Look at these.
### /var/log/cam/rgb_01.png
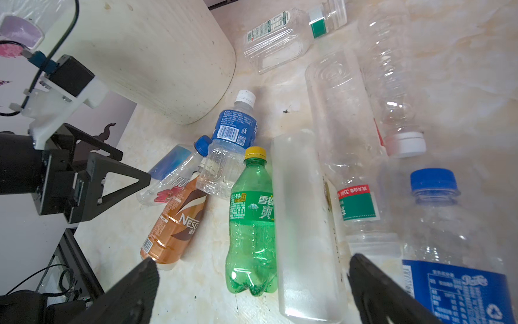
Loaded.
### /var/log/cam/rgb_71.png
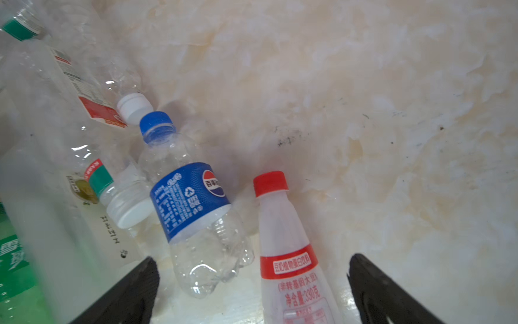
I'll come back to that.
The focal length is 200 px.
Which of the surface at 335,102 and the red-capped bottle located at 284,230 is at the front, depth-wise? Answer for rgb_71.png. the red-capped bottle located at 284,230
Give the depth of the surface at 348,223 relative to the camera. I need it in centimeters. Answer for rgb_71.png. about 18.7 centimeters
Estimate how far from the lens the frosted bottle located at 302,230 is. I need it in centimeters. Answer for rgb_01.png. about 19.6 centimeters
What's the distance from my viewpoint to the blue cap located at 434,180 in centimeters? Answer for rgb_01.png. about 17.2 centimeters
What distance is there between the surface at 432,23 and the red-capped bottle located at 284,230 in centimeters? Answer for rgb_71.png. about 24.6 centimeters
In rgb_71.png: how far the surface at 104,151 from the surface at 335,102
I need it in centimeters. about 22.8 centimeters
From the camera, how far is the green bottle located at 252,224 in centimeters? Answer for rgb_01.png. about 22.2 centimeters
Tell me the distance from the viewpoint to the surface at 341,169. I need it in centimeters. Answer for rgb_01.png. about 19.8 centimeters
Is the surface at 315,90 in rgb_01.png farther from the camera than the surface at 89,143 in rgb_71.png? yes
